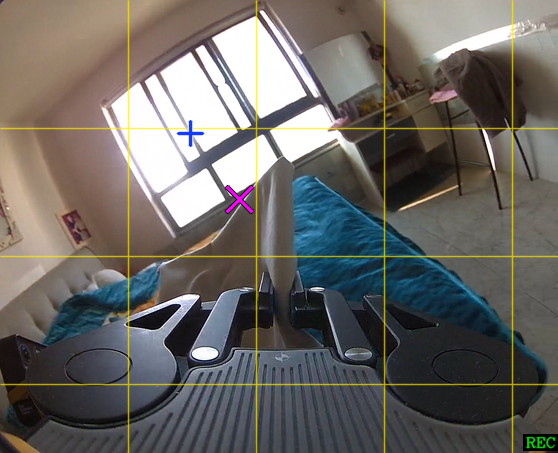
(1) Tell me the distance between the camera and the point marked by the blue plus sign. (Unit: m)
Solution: 2.32
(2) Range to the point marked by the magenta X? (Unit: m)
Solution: 2.44
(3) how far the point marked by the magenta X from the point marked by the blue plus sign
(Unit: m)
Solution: 0.82
